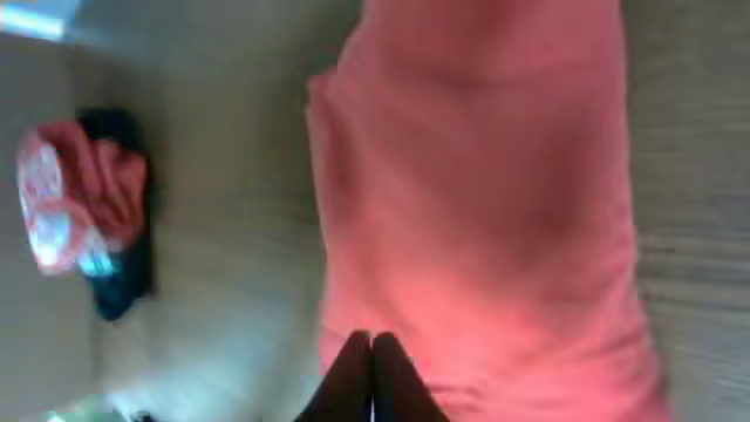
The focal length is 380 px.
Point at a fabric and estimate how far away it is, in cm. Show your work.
Location: (466, 110)
Edge pixels: (322, 221), (631, 205)
Size in pixels = sqrt((631 - 322)^2 + (221 - 205)^2) = 309 px
Real size: about 16.6 cm
Distance from the camera = focal length * real size / size in pixels = 380 * 16.6 / 309 = 20.4 cm
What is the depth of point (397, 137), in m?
0.211
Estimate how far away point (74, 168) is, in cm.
47.2
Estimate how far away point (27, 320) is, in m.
0.785
